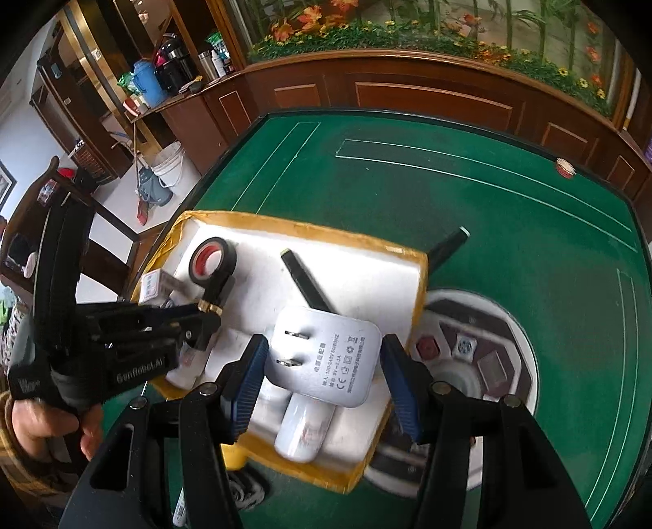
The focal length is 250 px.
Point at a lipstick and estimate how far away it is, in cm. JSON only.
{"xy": [212, 307], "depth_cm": 20.1}
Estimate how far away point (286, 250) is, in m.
0.23
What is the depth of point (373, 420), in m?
0.17
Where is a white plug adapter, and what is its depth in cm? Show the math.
Location: (326, 354)
Endpoints: (269, 343), (375, 369)
Span in the image = sqrt((375 - 269)^2 + (369 - 343)^2) = 109 px
Actual span ≈ 4.7 cm
Depth = focal length * actual span / span in the image = 250 * 4.7 / 109 = 10.8 cm
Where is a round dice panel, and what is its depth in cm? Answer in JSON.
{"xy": [472, 350], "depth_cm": 18.2}
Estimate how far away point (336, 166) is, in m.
0.32
